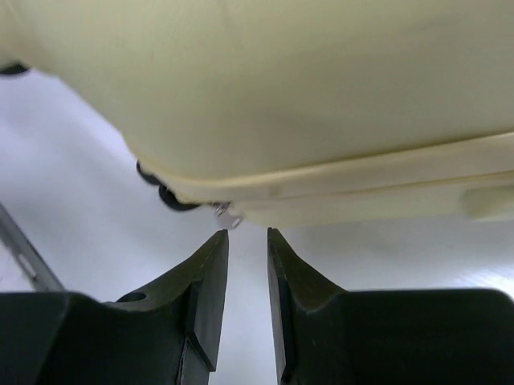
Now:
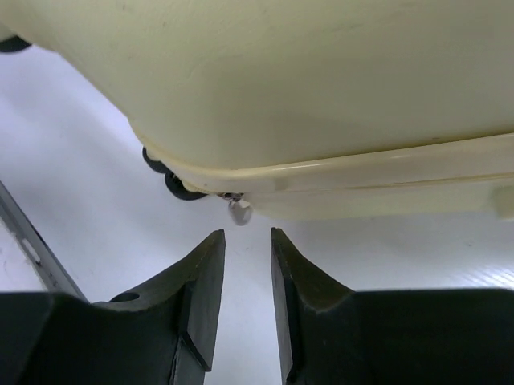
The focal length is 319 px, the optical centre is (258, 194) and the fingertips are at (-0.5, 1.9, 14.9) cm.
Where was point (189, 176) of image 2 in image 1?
[182, 188]
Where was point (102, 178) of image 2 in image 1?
[96, 192]
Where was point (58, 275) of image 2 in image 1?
[54, 289]
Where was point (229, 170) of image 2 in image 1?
[220, 180]
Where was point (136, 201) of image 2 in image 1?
[130, 214]
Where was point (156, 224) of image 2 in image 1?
[150, 236]
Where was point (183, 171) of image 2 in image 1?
[176, 183]
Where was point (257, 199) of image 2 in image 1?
[246, 207]
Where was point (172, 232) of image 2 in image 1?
[165, 242]
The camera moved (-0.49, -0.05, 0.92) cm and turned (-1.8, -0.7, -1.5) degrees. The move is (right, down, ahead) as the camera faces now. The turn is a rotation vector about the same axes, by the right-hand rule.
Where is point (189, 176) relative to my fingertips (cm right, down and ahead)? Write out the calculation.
In image 1: (182, 188)
Lens distortion: small
Corrected for the turn = (182, 188) rotated by (1.8, 0.7, 1.5) degrees = (186, 176)
Shift in x = 186 - 189 = -3 px, too small to triangulate
Depth ≈ 14.0 cm
Right of the camera = (x - centre x) · depth / focal length = (189 - 258) · 14.0 / 319 = -3.0 cm
Down from the camera = (y - centre y) · depth / focal length = (176 - 194) · 14.0 / 319 = -0.8 cm
Offset = (right, down, depth) - fingertips = (-3.0, -0.8, 14.0) - (-0.5, 1.9, 14.9) = (-2.5, -2.7, -0.9) cm
If I closed now, would that point be between the fingertips? no
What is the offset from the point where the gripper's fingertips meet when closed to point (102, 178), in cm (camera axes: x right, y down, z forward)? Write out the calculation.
In image 1: (96, 192)
Lens distortion: small
Corrected for the turn = (96, 192) rotated by (1.8, 0.7, 1.5) degrees = (101, 178)
Shift in x = 101 - 102 = -1 px, too small to triangulate
Depth ≈ 32.9 cm
Right of the camera ≈ -16.3 cm
Down from the camera ≈ -1.7 cm
Offset = (right, down, depth) - fingertips = (-16.3, -1.7, 32.9) - (-0.5, 1.9, 14.9) = (-15.8, -3.6, 18.0) cm
If I closed now, would that point be between the fingertips? no
